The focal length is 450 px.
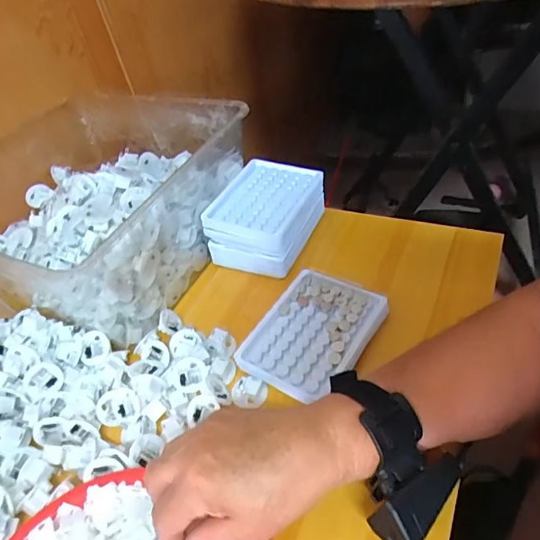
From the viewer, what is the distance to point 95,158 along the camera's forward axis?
0.671 meters

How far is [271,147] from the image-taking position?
5.066 feet

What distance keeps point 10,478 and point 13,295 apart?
0.600ft

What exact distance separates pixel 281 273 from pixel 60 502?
0.290 metres

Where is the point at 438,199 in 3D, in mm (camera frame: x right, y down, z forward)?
(504, -211, 1341)

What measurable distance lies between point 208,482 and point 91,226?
286 millimetres

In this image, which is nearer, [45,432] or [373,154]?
[45,432]

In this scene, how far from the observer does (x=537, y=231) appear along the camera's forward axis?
4.161 feet

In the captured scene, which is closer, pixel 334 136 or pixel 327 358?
pixel 327 358

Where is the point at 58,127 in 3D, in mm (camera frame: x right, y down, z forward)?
(-301, -202, 637)

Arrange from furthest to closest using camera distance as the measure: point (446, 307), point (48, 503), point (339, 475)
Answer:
point (446, 307) → point (48, 503) → point (339, 475)

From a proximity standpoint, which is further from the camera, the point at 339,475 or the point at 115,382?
the point at 115,382

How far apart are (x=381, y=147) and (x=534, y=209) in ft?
1.576

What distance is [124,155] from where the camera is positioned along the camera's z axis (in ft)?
2.040

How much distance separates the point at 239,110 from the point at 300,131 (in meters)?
0.961

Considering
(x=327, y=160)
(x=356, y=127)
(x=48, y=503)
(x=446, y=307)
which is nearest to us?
(x=48, y=503)

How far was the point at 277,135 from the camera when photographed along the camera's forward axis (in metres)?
1.468

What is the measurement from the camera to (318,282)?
1.526ft

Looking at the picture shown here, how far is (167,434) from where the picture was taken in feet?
1.284

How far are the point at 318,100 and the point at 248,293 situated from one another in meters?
0.868

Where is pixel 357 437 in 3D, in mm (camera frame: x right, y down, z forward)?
(55, 105, 284)

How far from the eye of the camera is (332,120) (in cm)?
134.1

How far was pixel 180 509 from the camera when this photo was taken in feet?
0.882
